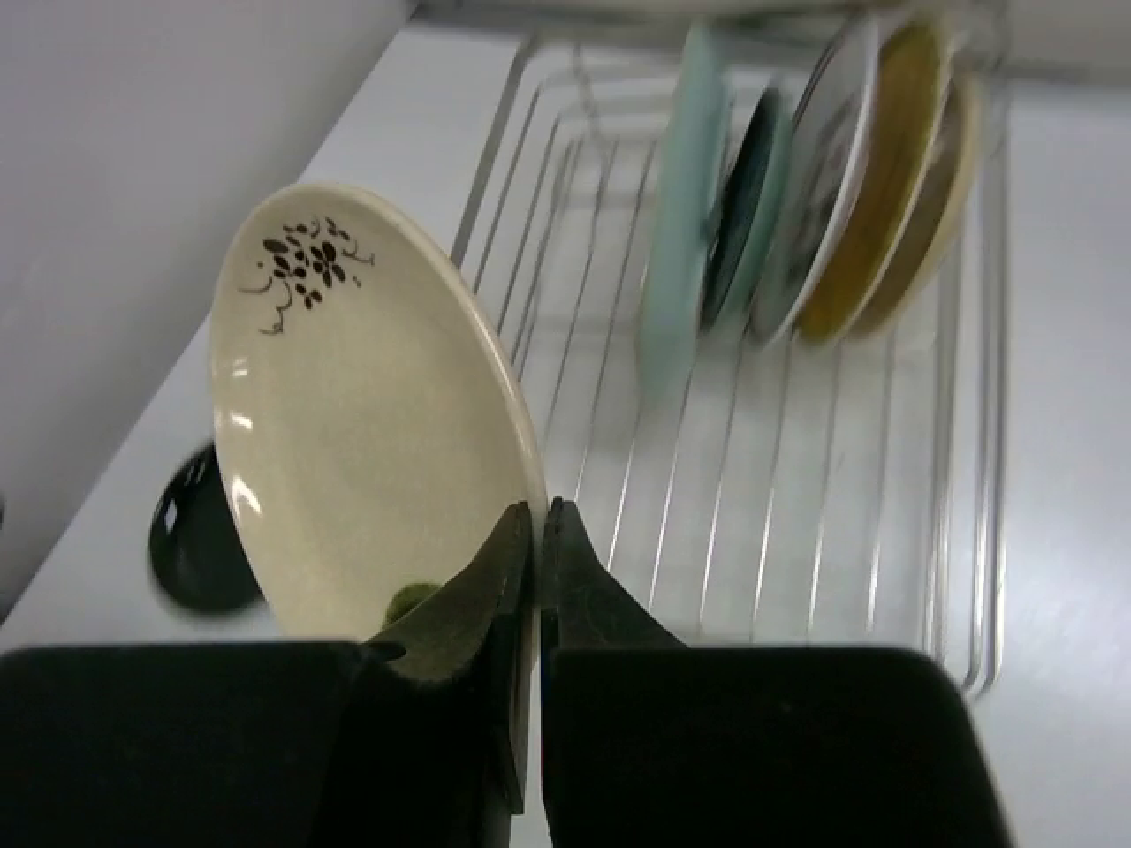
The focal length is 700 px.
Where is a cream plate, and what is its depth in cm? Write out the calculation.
Position in the image: (375, 433)
Edges: (273, 197), (427, 581)
Size in the image = sqrt((427 - 273)^2 + (581 - 197)^2) = 414 px
True size ≈ 10.8 cm
Distance from the camera = focal length * true size / size in the image = 700 * 10.8 / 414 = 18.3 cm
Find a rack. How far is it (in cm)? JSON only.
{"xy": [810, 499], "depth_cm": 43.0}
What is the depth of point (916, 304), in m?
0.455
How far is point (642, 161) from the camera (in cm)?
56.5
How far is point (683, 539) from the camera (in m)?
0.444
